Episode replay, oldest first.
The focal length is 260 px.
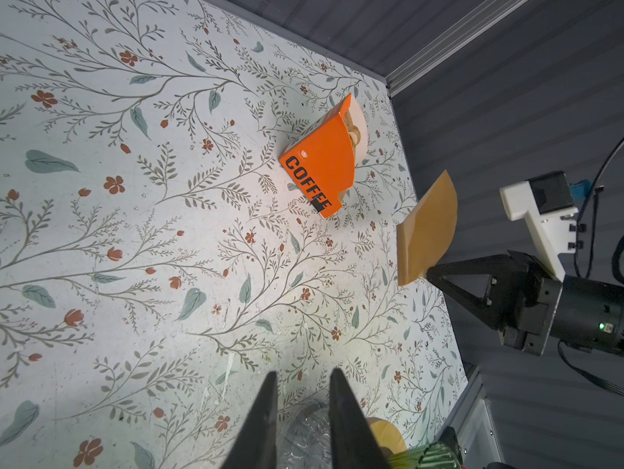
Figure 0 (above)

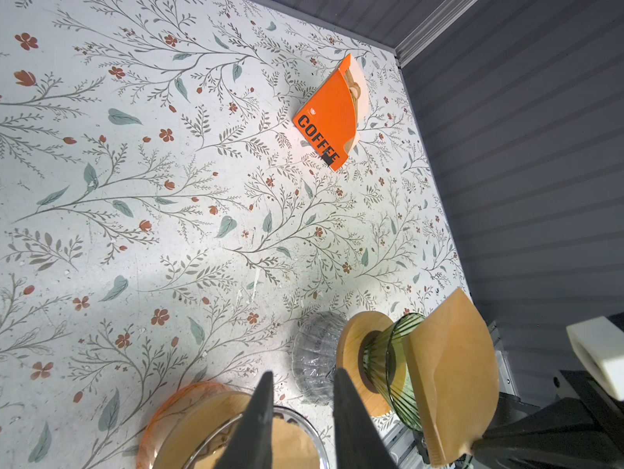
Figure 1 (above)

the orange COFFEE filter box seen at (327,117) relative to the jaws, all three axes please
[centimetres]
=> right: 4.3 cm, then up: 5.7 cm, then forward: 37.5 cm
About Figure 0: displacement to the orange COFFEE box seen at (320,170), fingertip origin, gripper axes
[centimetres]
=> right: 2.7 cm, then up: 0.1 cm, then forward: 29.2 cm
